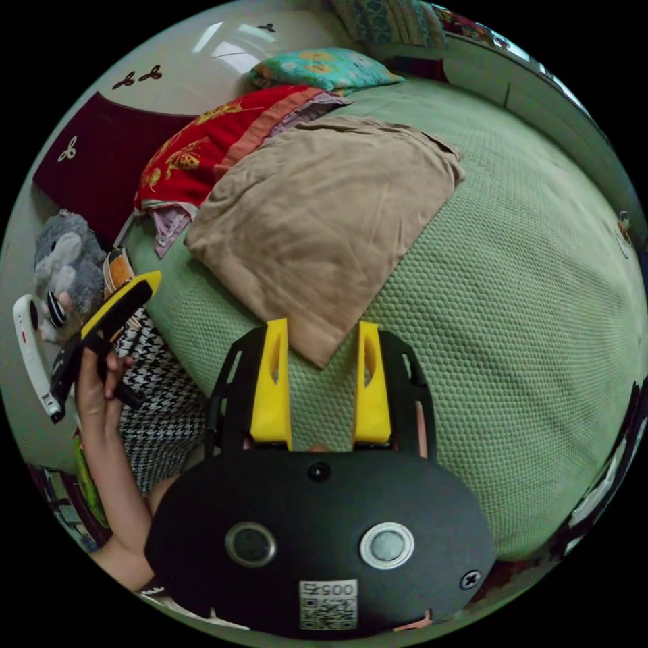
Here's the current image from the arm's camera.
Measured in 3D, the distance from the spot at pixel column 304, row 239 to the spot at pixel column 268, row 264 is 4.1cm.
Of the spot at pixel column 224, row 330 and the spot at pixel column 304, row 239, the more remote from the camera is the spot at pixel column 224, row 330.
The camera depth at the spot at pixel column 486, row 285 is 12.8cm.
